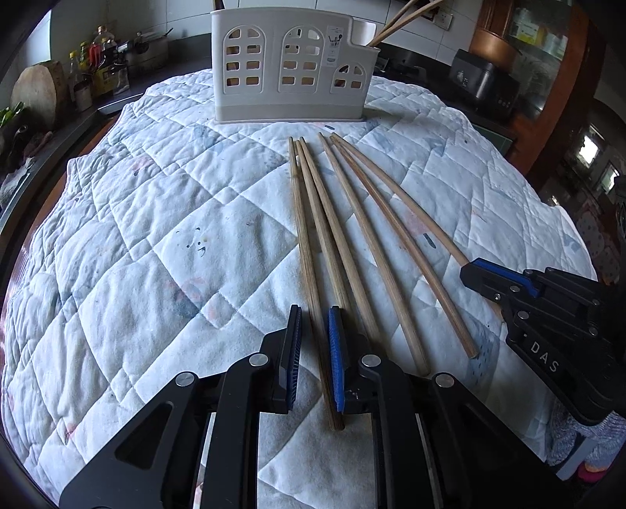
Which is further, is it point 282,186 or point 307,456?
point 282,186

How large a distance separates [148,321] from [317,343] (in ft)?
0.317

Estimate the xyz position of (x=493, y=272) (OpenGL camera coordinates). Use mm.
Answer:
(119, -13, -130)

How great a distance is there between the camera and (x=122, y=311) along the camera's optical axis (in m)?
0.108

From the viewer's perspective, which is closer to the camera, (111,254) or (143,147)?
(111,254)

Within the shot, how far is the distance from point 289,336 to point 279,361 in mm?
15

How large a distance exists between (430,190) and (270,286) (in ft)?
0.578

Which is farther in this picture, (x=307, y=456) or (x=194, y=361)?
(x=194, y=361)

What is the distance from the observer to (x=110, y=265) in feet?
0.404

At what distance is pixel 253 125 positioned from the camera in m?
0.242

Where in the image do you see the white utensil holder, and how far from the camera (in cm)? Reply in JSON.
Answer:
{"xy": [289, 66], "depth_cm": 20.2}

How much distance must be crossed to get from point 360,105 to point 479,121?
73.8 centimetres

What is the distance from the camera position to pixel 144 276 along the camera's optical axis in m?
0.124

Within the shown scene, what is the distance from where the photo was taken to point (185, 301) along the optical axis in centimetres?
12.1

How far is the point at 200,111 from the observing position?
267mm

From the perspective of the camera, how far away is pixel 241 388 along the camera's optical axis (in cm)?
6.2

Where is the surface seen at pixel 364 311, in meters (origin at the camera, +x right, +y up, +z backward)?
(0.027, -0.032, -0.129)

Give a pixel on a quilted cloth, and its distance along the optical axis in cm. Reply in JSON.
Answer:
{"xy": [156, 243], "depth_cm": 13.9}

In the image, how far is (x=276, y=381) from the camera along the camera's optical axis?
2.80 inches
